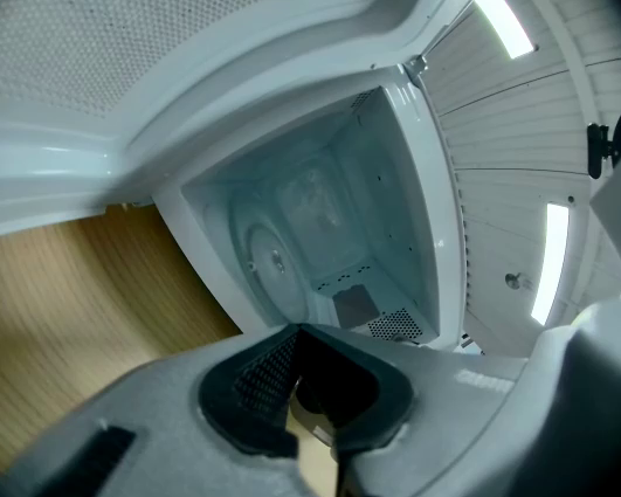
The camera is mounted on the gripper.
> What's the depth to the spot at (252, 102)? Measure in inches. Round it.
The spot at (252, 102) sits about 3 in away.
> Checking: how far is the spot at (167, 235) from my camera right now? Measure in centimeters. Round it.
Estimated at 14 cm.
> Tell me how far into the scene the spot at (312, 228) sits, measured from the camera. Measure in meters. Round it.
Approximately 0.40 m.
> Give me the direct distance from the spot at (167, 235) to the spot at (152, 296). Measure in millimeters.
I get 61 mm.
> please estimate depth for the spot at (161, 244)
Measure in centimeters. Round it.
About 13 cm.
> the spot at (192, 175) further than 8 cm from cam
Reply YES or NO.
YES
